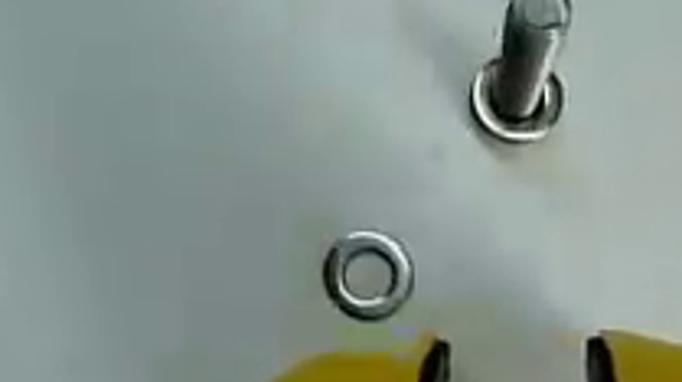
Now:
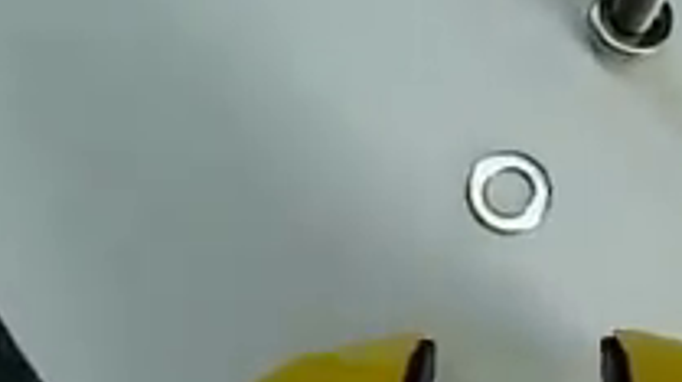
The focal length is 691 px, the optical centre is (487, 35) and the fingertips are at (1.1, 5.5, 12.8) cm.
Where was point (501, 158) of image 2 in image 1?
[362, 240]
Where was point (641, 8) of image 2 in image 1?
[520, 95]
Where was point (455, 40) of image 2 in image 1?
[328, 107]
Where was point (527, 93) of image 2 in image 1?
[400, 170]
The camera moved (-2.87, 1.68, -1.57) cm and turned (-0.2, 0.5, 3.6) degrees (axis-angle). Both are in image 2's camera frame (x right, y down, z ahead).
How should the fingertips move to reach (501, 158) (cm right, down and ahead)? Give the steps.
Match in image 1: (362, 240)
Lens distortion: small
With the camera's turn undone = (362, 240) rotated by (0.2, -0.5, -3.6) degrees = (369, 245)
Shift in x = 369 - 501 = -132 px
Pixels from centre = 369 - 487 = -118 px
Depth = (focal length * move right - pixels from centre * move ahead) / shift = (691 * (-2.87) - (-118) * (-1.57)) / (-132) = (-1983.17 - 185.26) / (-132) = -2168.43 / (-132) = 16.4 cm
Right of the camera = (x - centre x) * depth / focal length = (501 - 487) * 16.4 / 691 = 0.3 cm
Down from the camera = (y - centre y) * depth / focal length = (158 - 35) * 16.4 / 691 = 2.9 cm
Offset = (right, down, depth) - fingertips = (0.3, 2.9, 16.4) - (1.1, 5.5, 12.8) = (-0.8, -2.6, 3.6) cm
Between the fingers? no
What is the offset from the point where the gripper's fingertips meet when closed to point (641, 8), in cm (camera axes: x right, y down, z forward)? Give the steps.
Match in image 1: (520, 95)
Lens distortion: small
With the camera's turn undone = (520, 95) rotated by (0.2, -0.5, -3.6) degrees = (518, 91)
Shift in x = 518 - 641 = -123 px
Pixels from centre = 518 - 487 = 31 px
Depth = (focal length * move right - pixels from centre * move ahead) / shift = (691 * (-2.87) - 31 * (-1.57)) / (-123) = (-1983.17 - (-48.67)) / (-123) = -1934.5 / (-123) = 15.7 cm
Right of the camera = (x - centre x) * depth / focal length = (641 - 487) * 15.7 / 691 = 3.5 cm
Down from the camera = (y - centre y) * depth / focal length = (8 - 35) * 15.7 / 691 = -0.6 cm
Offset = (right, down, depth) - fingertips = (3.5, -0.6, 15.7) - (1.1, 5.5, 12.8) = (2.4, -6.1, 2.9) cm
Between the fingers? no
